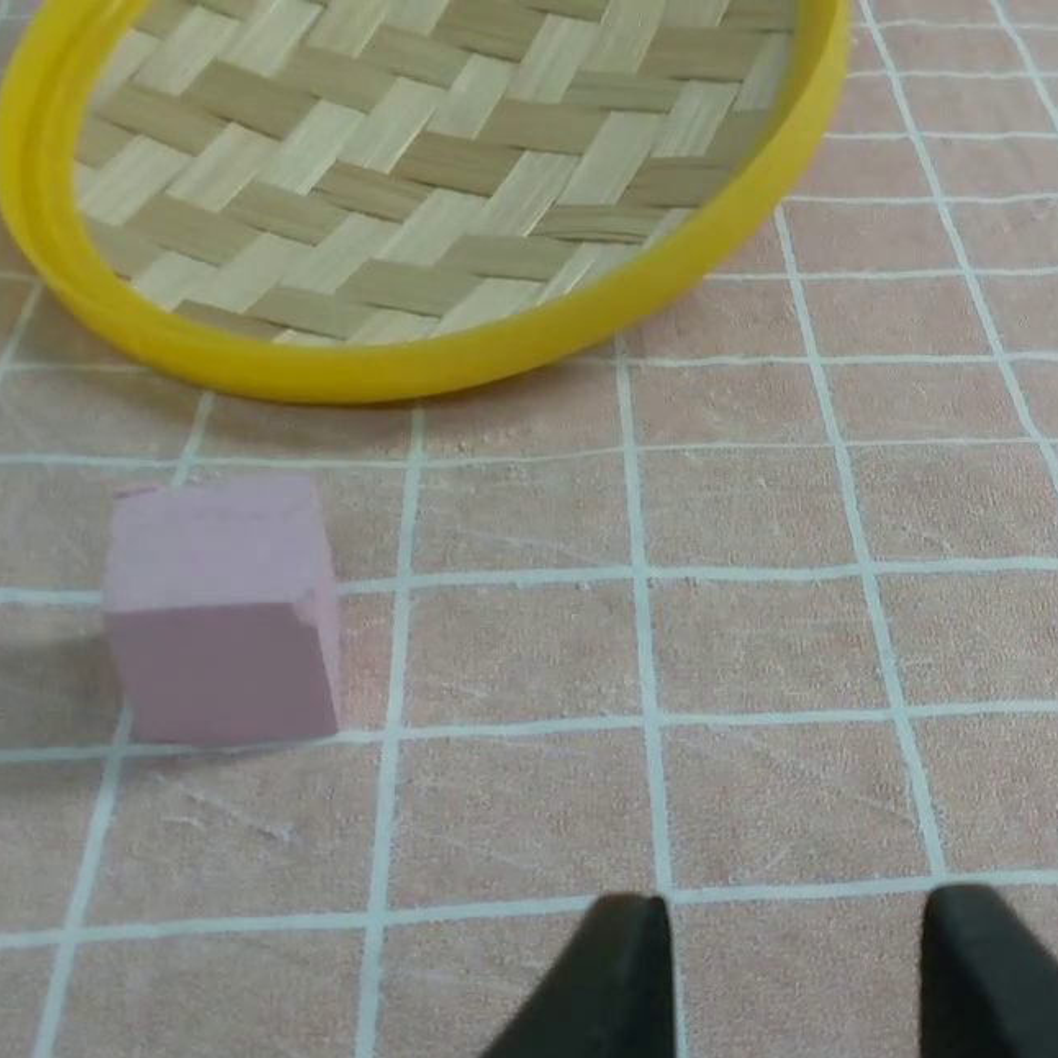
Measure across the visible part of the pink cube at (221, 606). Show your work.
Actual span ~ 4.7 cm
Opposite edges: (213, 483), (230, 744)
Apparent span = sqrt((230 - 213)**2 + (744 - 483)**2) = 262 px
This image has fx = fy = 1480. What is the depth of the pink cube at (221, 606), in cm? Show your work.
Depth = focal length * actual span / apparent span = 1480 * 4.7 / 262 = 26.5 cm
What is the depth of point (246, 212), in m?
0.382
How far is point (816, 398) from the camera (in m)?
0.352
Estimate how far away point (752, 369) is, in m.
0.359
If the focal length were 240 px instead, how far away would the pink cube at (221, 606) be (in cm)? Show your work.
Depth = focal length * actual span / apparent span = 240 * 4.7 / 262 = 4.3 cm
